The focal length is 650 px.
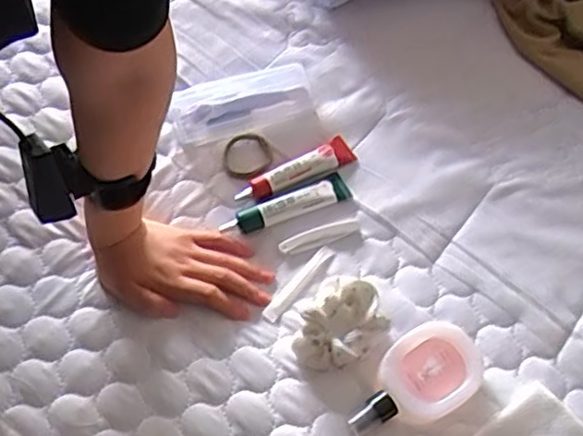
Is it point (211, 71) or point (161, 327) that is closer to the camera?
point (161, 327)

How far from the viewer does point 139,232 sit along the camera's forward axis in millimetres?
590

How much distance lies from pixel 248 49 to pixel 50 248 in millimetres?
298

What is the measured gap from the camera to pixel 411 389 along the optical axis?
0.534 m

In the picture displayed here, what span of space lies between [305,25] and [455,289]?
1.113ft

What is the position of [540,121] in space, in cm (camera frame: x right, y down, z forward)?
(26.8, -10.4, 71.8)

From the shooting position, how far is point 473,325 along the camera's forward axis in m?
0.598

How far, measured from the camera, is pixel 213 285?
22.38 inches

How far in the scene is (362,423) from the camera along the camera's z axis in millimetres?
524

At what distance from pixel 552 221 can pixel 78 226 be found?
0.456 meters

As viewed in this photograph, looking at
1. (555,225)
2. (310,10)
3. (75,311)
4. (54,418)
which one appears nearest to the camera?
(54,418)

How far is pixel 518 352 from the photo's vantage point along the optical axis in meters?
0.585

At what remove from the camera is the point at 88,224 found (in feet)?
1.877

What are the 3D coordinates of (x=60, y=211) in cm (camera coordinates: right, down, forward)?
(-18.7, -0.6, 52.0)

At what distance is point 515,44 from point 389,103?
0.566 ft

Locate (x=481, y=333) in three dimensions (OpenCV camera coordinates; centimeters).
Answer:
(17.1, 10.4, 59.3)

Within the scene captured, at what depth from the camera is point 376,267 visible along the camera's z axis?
2.019 ft

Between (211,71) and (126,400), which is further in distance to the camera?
(211,71)

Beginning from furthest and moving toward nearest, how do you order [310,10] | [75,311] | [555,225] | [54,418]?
[310,10] > [555,225] > [75,311] > [54,418]

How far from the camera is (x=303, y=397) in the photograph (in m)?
0.541

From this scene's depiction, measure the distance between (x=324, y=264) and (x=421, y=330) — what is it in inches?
4.26

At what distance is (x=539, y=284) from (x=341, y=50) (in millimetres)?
323
